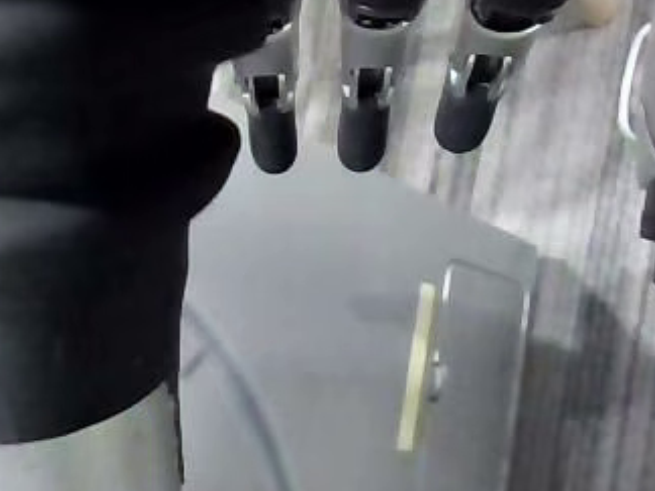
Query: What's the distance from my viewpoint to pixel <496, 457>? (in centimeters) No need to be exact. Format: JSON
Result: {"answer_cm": 41}
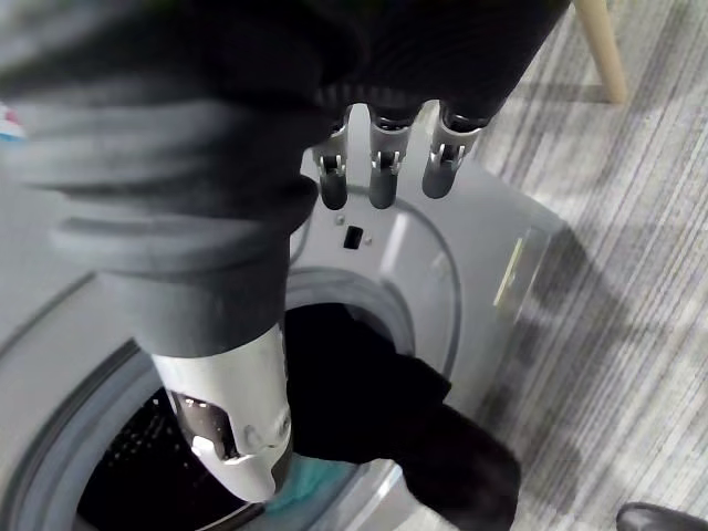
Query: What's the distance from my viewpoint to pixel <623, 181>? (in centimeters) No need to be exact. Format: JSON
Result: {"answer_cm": 45}
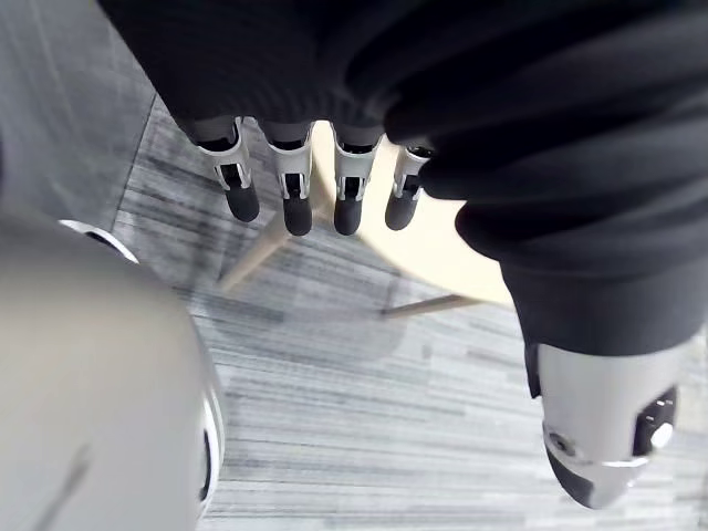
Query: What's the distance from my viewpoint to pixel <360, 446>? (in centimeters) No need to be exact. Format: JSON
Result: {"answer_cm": 64}
